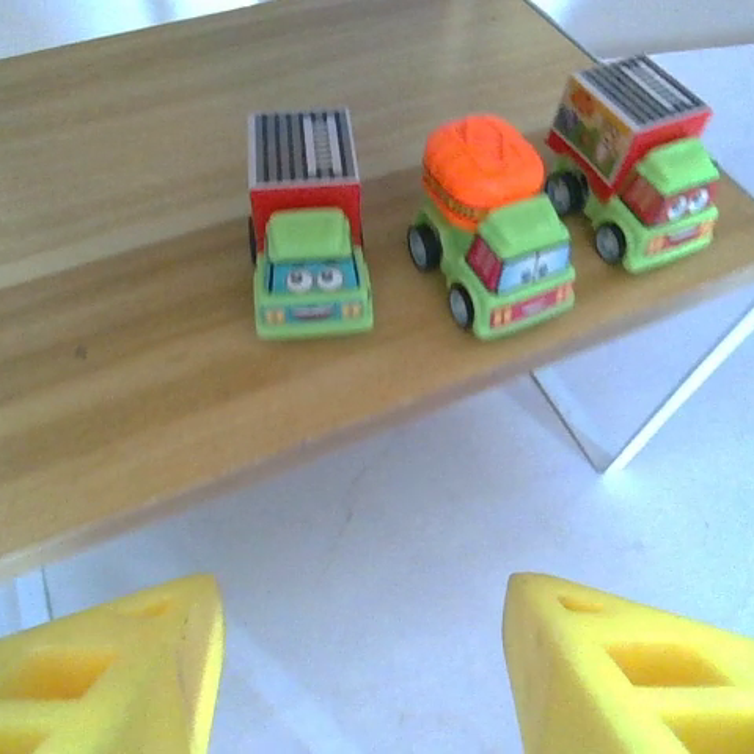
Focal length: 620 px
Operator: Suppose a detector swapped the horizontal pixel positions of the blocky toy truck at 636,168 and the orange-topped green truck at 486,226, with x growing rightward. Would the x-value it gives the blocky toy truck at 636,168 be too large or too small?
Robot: too small
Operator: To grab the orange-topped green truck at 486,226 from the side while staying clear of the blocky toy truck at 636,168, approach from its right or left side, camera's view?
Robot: left
